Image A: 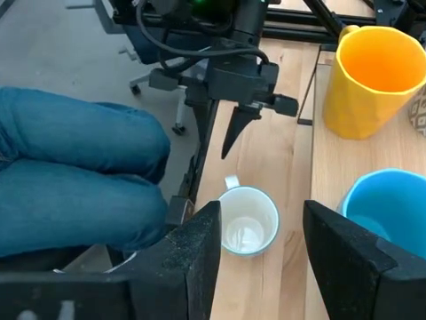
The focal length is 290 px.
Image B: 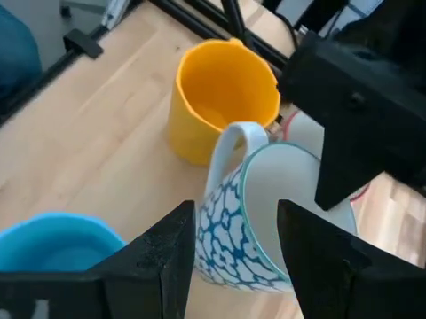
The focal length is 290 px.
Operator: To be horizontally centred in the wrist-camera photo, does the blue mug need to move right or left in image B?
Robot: Right.
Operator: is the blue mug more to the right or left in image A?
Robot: Right.
